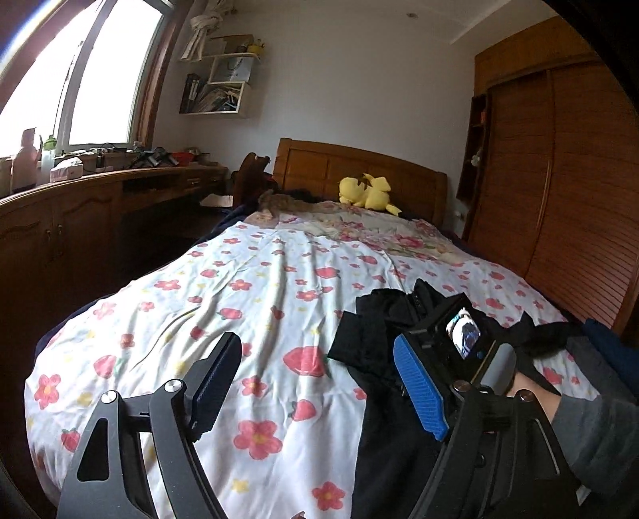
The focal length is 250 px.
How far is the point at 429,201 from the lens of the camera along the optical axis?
1.847 metres

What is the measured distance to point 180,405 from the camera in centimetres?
6.0

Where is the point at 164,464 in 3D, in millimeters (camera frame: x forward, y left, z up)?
(37, 34, -43)

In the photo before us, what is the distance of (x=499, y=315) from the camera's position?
41.4cm

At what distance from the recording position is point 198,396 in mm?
65

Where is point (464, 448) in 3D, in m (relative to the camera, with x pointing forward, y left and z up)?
(0.044, -0.039, -0.045)

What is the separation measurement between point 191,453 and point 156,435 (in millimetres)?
11

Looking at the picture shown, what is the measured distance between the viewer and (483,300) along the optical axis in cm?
47.8

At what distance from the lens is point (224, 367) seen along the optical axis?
0.086 metres

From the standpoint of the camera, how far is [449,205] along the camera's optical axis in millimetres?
1894

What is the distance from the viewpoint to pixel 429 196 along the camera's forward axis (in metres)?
1.832
